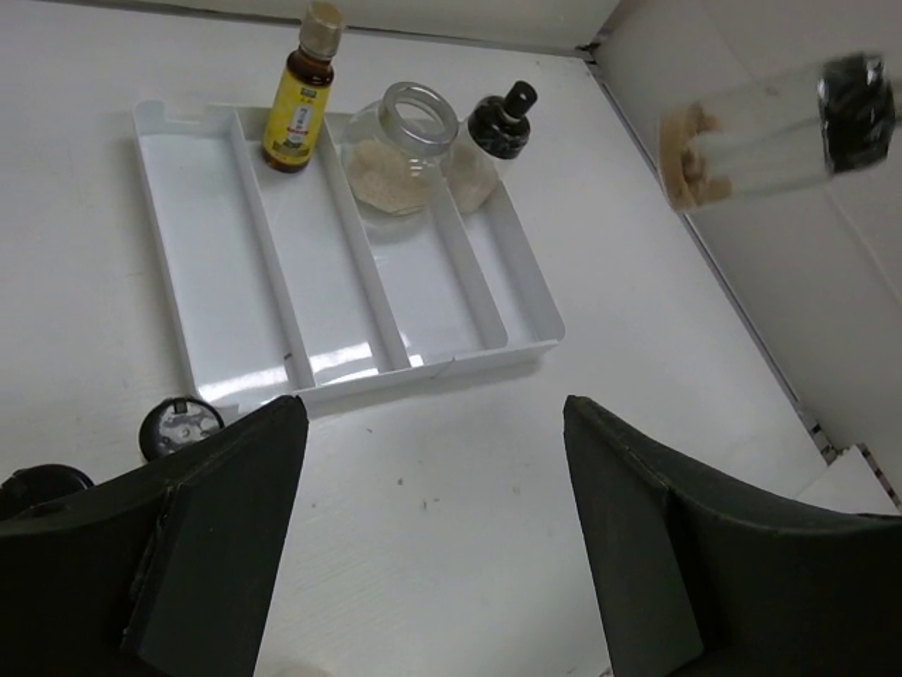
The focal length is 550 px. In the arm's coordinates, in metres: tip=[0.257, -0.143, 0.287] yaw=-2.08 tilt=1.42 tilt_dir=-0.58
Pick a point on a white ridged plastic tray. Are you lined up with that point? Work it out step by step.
White ridged plastic tray: at (312, 299)
Going straight down, the gripper lands at: (263, 555)
Error right in the picture: about 0.006 m
Error up in the picture: about 0.203 m
Picture right, in the arm's axes = (cos(yaw), sin(yaw)) = (cos(-2.08), sin(-2.08)) = (-0.487, -0.873)
Picture up, in the arm's axes = (-sin(yaw), cos(yaw)) = (0.873, -0.487)
Move = error right * picture right + error up * picture up = 0.006 * (-0.487, -0.873) + 0.203 * (0.873, -0.487) = (0.174, -0.104) m
New position = tip + move = (0.257, -0.143) + (0.174, -0.104) = (0.431, -0.247) m
Distance to move = sqrt(0.174^2 + (-0.104)^2) = 0.203 m
Lined up (within 0.02 m)? 0.203 >= 0.02, so no
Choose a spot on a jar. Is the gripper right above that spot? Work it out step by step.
Jar: at (396, 141)
Going straight down, the gripper lands at: (263, 555)
Error right in the picture: about 0.039 m
Error up in the picture: about 0.309 m
Picture right, in the arm's axes = (cos(yaw), sin(yaw)) = (cos(-2.08), sin(-2.08)) = (-0.487, -0.873)
Picture up, in the arm's axes = (-sin(yaw), cos(yaw)) = (0.873, -0.487)
Move = error right * picture right + error up * picture up = 0.039 * (-0.487, -0.873) + 0.309 * (0.873, -0.487) = (0.251, -0.185) m
New position = tip + move = (0.257, -0.143) + (0.251, -0.185) = (0.508, -0.328) m
Distance to move = sqrt(0.251^2 + (-0.185)^2) = 0.312 m
Lined up (within 0.02 m)? 0.312 >= 0.02, so no
